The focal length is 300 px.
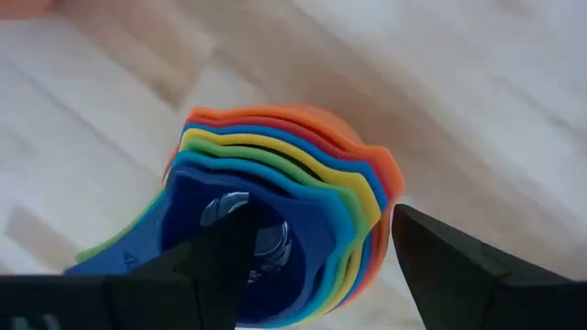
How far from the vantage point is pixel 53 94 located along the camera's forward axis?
0.163 metres

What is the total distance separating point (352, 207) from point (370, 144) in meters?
0.060

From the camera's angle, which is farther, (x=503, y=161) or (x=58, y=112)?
(x=58, y=112)

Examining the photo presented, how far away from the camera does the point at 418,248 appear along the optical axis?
3.40 inches

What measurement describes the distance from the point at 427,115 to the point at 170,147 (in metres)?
0.132

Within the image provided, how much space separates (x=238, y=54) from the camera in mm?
140

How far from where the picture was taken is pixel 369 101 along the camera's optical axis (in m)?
0.136

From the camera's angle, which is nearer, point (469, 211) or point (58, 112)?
point (469, 211)

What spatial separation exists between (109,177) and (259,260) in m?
0.123

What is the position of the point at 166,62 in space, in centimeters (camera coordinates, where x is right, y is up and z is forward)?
(-6.6, 5.2, 14.7)

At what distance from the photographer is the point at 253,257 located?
101 mm

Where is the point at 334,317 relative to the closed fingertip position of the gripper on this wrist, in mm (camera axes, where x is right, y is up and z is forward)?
(11, -73, 71)

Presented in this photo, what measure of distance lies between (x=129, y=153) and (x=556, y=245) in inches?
8.82

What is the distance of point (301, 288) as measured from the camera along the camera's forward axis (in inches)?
3.74

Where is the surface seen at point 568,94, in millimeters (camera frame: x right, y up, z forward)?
(111, 30, 121)

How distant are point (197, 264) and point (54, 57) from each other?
0.163 meters

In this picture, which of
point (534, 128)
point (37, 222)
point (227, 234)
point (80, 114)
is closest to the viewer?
point (227, 234)

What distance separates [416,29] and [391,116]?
0.123 feet

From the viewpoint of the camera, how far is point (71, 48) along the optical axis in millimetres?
153

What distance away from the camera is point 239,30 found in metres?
0.137

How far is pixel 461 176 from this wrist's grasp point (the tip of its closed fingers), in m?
0.074

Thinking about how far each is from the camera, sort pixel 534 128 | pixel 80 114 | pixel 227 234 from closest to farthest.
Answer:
pixel 227 234 < pixel 534 128 < pixel 80 114

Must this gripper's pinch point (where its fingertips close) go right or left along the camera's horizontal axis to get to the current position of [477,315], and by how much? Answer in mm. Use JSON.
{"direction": "right", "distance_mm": 28}

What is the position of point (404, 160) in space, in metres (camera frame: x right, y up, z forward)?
(0.051, 0.003, 0.141)

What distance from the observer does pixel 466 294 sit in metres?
0.067

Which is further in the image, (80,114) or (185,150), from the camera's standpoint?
(80,114)

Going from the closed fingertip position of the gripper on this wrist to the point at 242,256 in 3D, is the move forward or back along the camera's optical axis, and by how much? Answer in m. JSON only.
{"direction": "back", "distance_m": 0.020}
